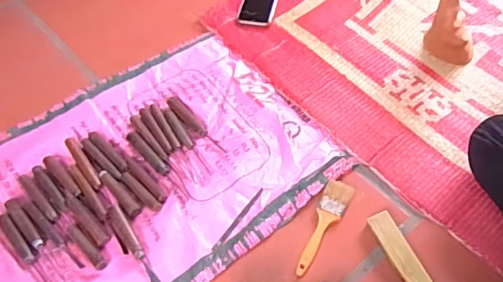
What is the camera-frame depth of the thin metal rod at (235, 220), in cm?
79.4
